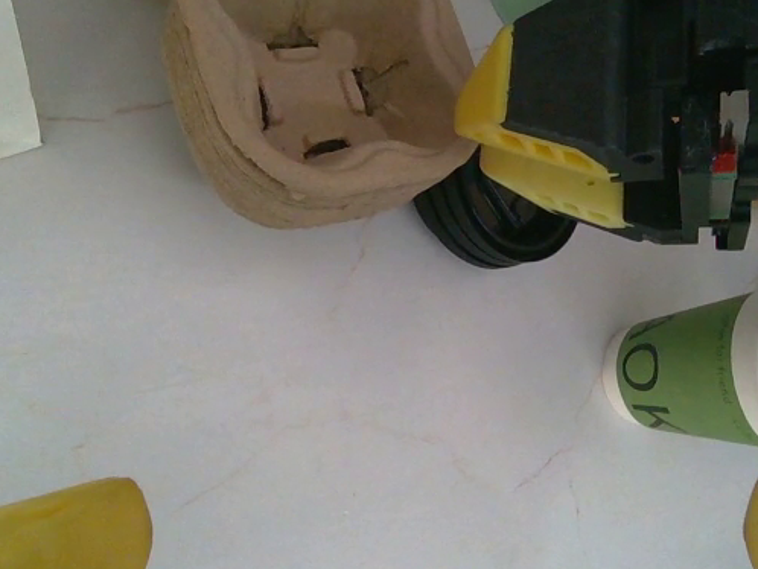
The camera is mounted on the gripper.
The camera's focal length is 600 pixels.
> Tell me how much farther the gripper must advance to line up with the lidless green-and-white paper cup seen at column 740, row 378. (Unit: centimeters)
The lidless green-and-white paper cup seen at column 740, row 378 is 16.0 centimeters ahead.
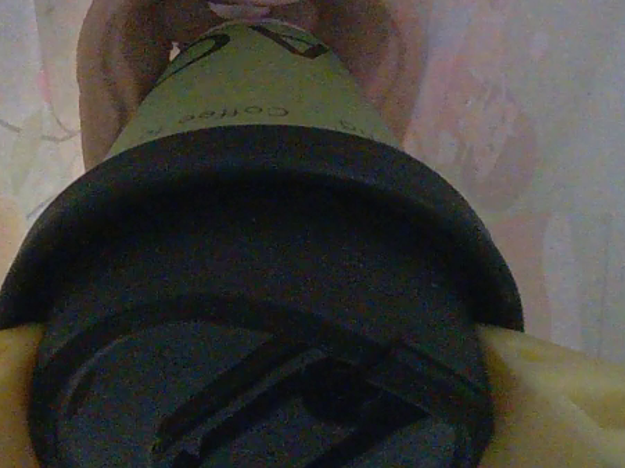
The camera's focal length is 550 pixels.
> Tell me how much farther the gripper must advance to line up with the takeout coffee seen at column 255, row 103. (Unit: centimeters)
The takeout coffee seen at column 255, row 103 is 2.2 centimeters ahead.
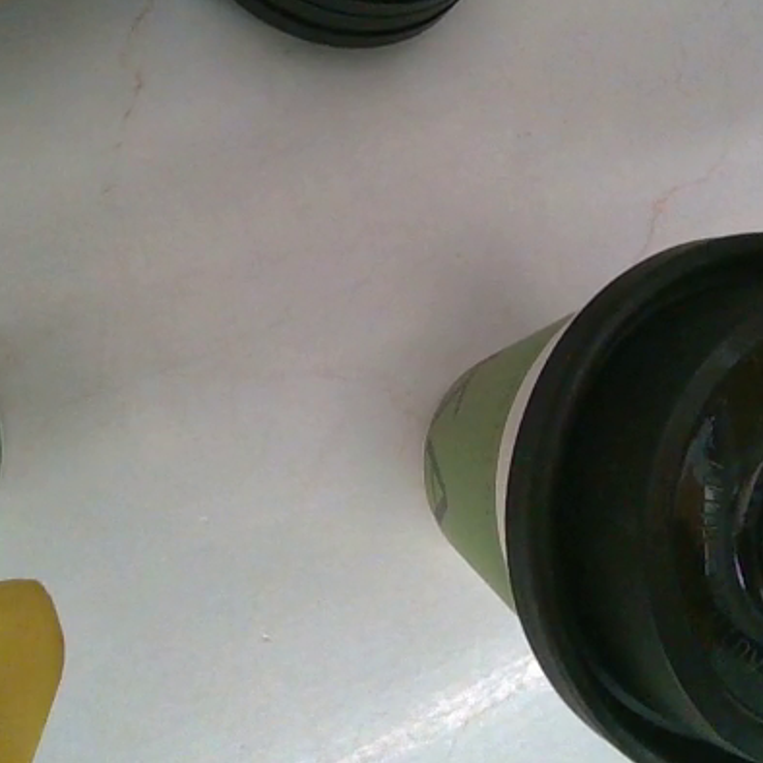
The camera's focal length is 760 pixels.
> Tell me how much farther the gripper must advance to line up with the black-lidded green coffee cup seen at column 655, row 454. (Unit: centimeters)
The black-lidded green coffee cup seen at column 655, row 454 is 1.5 centimeters ahead.
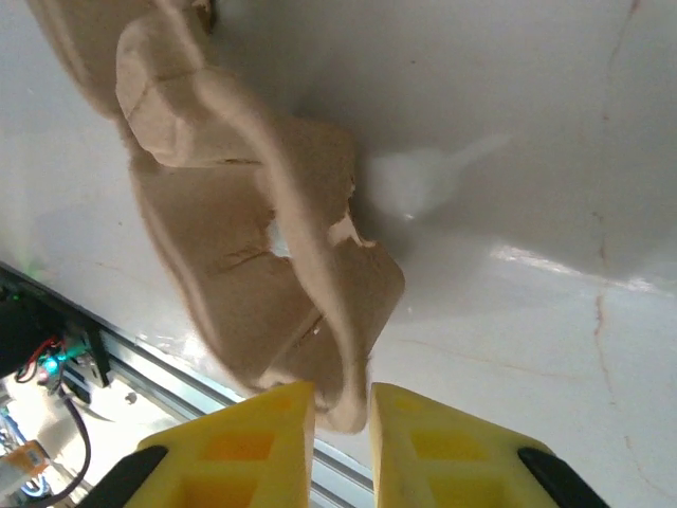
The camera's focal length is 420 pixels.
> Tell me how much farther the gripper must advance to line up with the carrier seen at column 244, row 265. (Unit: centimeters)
The carrier seen at column 244, row 265 is 6.8 centimeters ahead.
